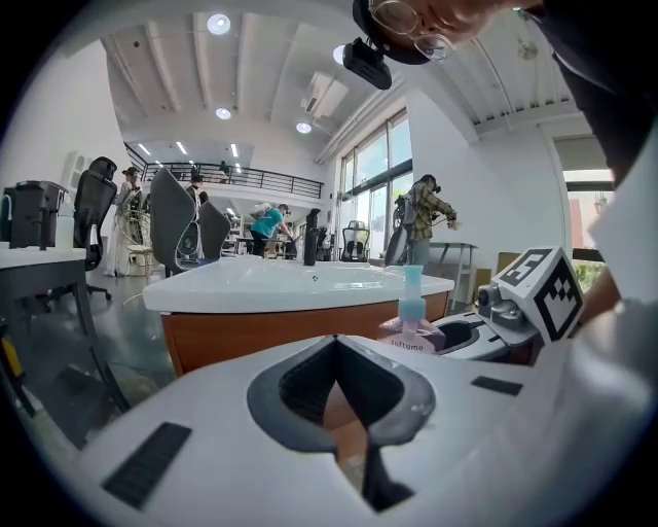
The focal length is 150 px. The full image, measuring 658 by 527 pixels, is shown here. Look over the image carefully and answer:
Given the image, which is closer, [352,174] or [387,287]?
[387,287]

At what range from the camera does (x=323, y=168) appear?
250.22 inches

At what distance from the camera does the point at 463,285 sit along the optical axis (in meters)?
1.697

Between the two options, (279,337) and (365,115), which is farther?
(365,115)

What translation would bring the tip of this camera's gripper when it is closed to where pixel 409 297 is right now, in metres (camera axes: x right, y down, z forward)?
(0.066, -0.017, 0.025)

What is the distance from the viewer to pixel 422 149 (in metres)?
2.328

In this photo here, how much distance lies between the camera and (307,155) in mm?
5948

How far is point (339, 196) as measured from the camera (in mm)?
4639

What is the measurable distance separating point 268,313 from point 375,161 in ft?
16.338

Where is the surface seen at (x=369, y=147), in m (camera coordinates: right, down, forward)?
(1.205, -3.531, 4.235)

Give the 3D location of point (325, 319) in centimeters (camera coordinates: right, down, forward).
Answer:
(-0.8, 8.2, 20.4)

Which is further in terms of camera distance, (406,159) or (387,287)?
(406,159)

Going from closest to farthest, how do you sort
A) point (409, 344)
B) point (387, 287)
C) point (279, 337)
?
point (409, 344) → point (279, 337) → point (387, 287)

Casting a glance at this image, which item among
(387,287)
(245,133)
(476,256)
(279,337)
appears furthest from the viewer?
(245,133)

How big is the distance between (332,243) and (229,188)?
4291 millimetres

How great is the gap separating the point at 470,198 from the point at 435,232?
75.6cm

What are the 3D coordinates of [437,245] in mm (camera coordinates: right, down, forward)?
(1381, -179, 1796)

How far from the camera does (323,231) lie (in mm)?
5591

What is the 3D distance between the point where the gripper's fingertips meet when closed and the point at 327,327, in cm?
10.6

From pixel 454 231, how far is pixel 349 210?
3.356m

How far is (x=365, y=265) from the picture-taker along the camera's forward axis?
27.55 inches

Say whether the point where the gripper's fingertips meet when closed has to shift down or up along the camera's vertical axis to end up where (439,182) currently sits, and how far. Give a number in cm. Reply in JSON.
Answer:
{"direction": "up", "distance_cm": 132.1}

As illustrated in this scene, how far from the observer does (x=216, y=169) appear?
4.804m

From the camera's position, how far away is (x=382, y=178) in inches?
140.43

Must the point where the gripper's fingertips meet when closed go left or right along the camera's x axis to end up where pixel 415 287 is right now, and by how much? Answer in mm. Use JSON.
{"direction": "right", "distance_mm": 72}

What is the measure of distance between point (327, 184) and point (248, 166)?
3461 mm

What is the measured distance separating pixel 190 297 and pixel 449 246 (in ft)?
7.220
